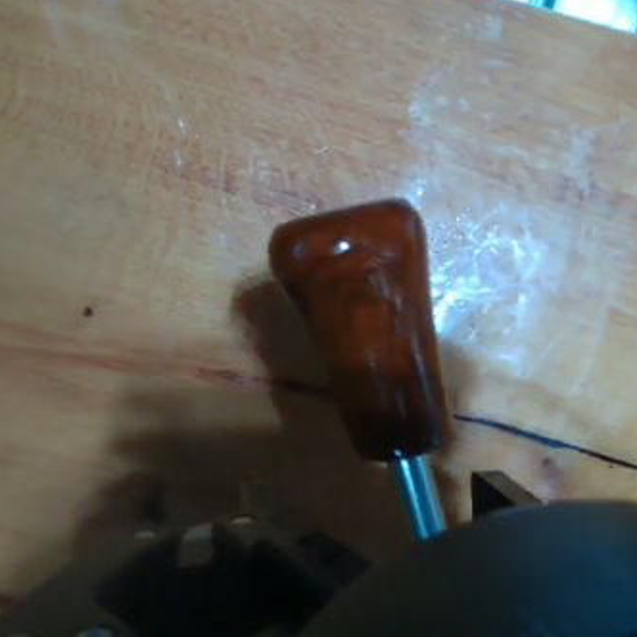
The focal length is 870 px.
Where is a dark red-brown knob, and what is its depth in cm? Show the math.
Position in the image: (350, 256)
Endpoints: (339, 212), (392, 459)
Apparent span = sqrt((392 - 339)^2 + (459 - 212)^2) = 253 px
Actual span ≈ 6.7 cm
Depth = focal length * actual span / apparent span = 870 * 6.7 / 253 = 23.0 cm
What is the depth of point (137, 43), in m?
0.370
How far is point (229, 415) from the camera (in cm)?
36.1
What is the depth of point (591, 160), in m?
0.352
